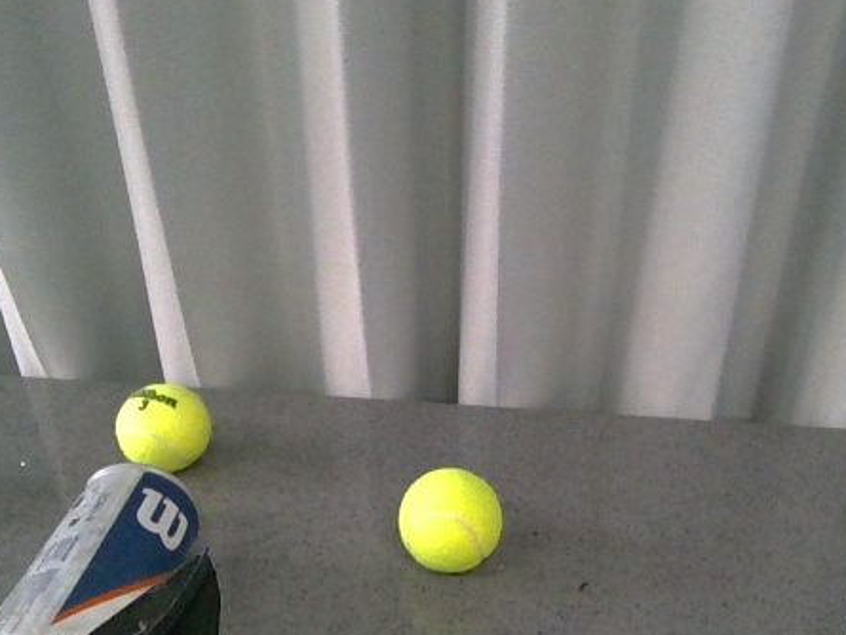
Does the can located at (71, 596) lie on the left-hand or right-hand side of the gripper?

left

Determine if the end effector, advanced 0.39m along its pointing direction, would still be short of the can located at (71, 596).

no

